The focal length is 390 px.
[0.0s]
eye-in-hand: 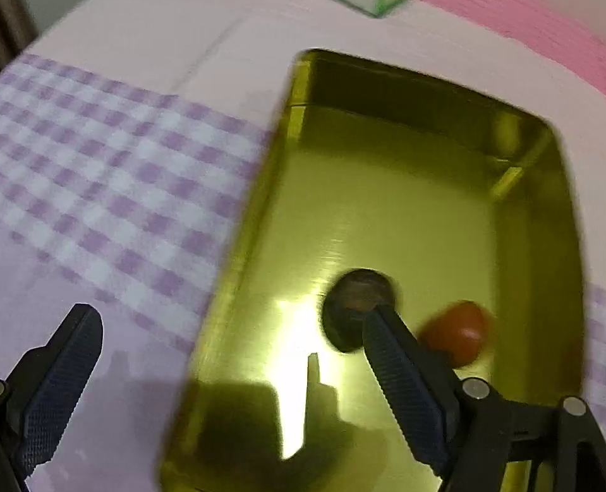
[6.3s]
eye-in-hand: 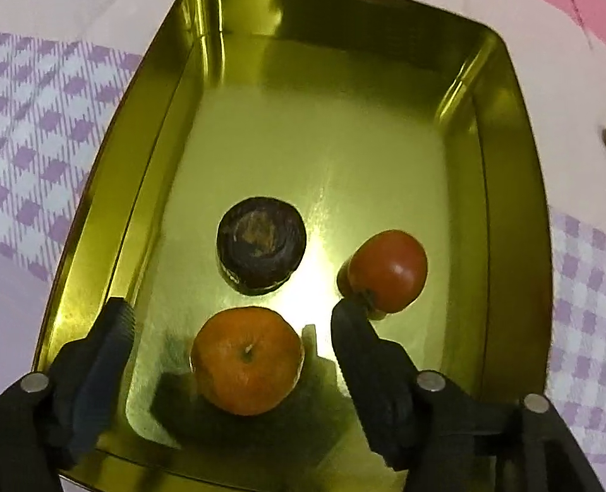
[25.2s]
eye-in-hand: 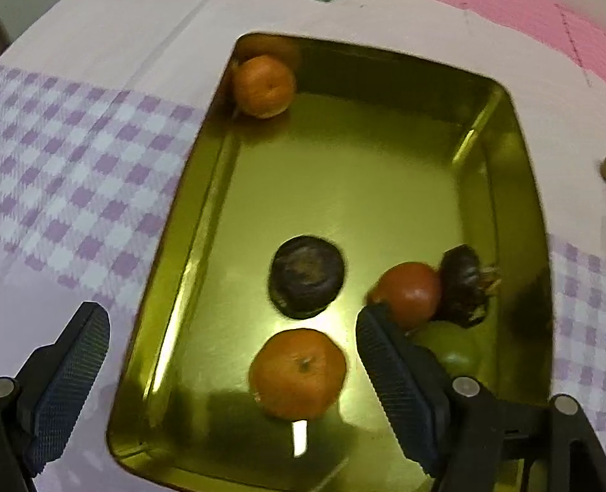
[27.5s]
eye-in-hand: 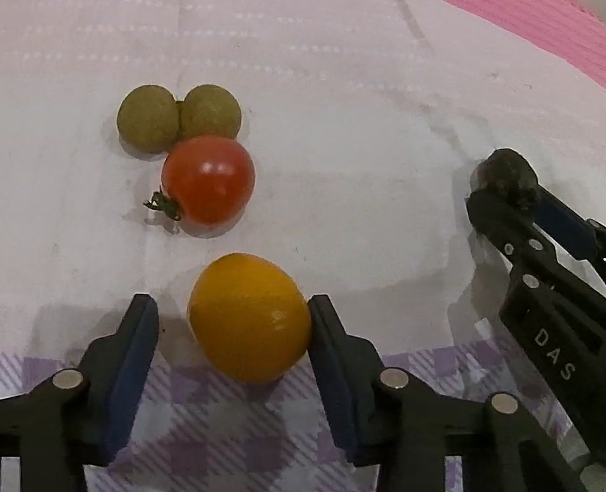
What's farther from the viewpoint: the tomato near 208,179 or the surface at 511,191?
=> surface at 511,191
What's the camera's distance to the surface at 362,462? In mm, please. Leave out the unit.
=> 73
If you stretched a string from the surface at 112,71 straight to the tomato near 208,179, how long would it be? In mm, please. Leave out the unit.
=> 79
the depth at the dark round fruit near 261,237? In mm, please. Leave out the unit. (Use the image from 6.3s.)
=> 149
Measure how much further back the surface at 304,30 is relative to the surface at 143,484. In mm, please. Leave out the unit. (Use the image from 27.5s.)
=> 80
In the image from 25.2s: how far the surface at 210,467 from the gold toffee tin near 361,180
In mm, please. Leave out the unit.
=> 173
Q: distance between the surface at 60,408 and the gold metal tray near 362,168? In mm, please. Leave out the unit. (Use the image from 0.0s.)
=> 200
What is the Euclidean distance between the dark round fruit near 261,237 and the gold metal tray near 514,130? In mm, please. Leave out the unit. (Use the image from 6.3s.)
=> 132
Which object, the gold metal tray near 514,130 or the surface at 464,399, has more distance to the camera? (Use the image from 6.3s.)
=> gold metal tray near 514,130
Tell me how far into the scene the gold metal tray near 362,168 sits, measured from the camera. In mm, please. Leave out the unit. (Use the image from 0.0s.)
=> 230
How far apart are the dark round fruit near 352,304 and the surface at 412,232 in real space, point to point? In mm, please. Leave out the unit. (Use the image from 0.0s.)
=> 67
